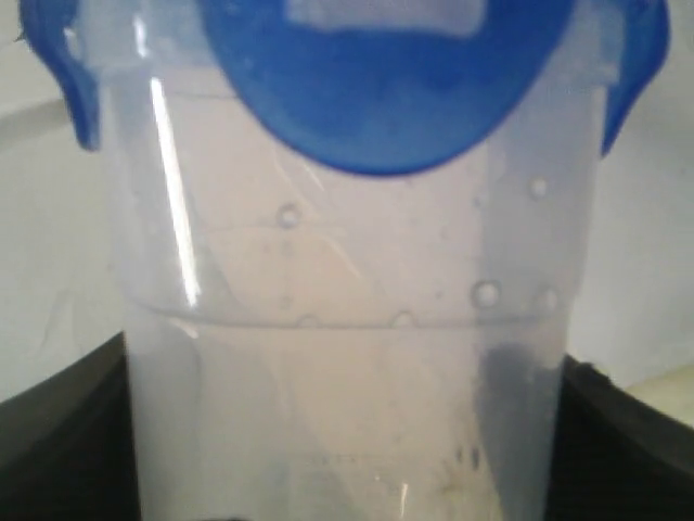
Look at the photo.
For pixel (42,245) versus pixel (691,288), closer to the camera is pixel (691,288).
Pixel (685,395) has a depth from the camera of 17 centimetres.
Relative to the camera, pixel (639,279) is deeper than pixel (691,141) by 3 centimetres.
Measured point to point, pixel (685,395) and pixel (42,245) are 56 centimetres apart.
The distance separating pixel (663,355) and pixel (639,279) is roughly 3 centimetres.
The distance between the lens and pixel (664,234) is 15 centimetres.
